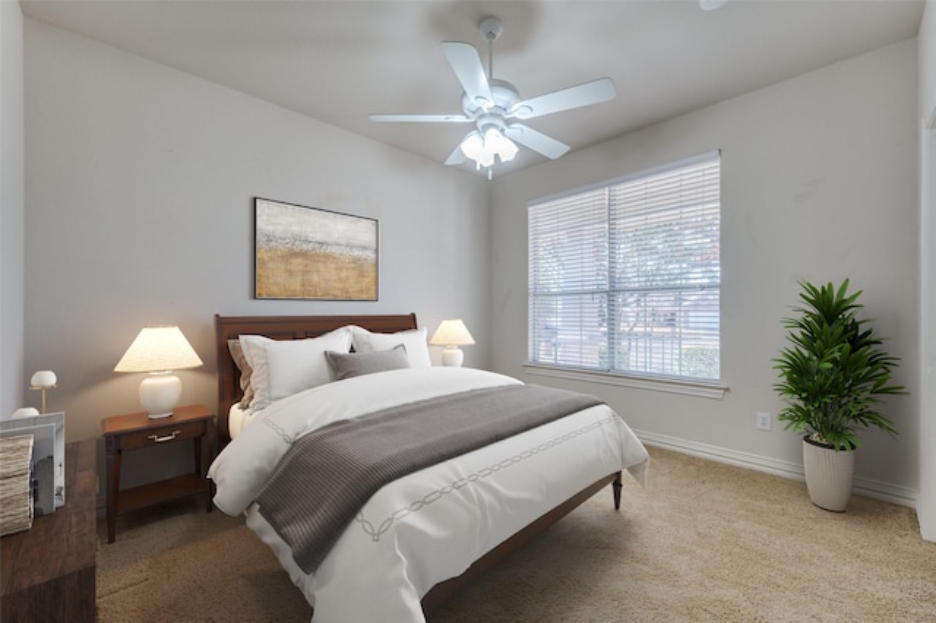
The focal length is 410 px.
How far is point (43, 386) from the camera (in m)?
2.010
